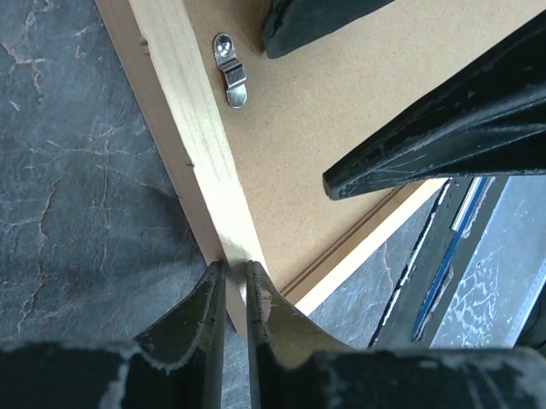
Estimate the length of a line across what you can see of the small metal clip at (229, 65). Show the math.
Actual span ≈ 2.3 cm
Endpoints: (220, 34), (242, 104)
Span in the image = √((242 - 220)² + (104 - 34)²) = 73 px
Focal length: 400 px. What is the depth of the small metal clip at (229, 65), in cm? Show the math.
Distance = focal length · actual span / span in the image = 400 · 2.3 / 73 = 12.6 cm
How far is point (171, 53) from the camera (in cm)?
10.2
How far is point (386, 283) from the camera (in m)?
0.279
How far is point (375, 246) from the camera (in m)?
0.209
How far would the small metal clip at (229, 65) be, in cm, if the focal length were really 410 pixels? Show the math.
Distance = focal length · actual span / span in the image = 410 · 2.3 / 73 = 12.9 cm
